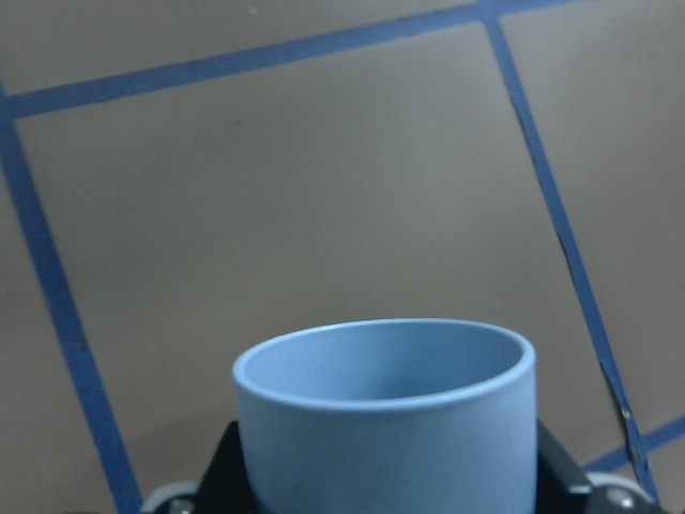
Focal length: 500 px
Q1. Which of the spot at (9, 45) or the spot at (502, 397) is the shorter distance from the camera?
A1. spot at (502, 397)

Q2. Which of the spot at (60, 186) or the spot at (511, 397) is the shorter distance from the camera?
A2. spot at (511, 397)

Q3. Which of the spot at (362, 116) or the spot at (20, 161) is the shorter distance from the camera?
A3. spot at (20, 161)

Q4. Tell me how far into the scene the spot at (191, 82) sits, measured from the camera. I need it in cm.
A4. 22.0

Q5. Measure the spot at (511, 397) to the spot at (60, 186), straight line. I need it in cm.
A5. 18.6

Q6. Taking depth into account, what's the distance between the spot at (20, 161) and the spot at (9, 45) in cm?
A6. 4.9

